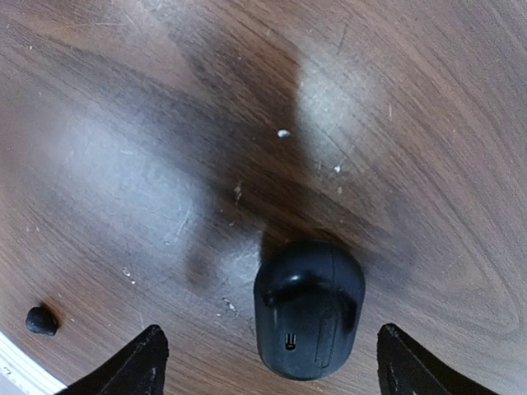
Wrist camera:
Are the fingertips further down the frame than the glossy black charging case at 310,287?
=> yes
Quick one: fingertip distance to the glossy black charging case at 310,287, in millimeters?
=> 29 millimetres
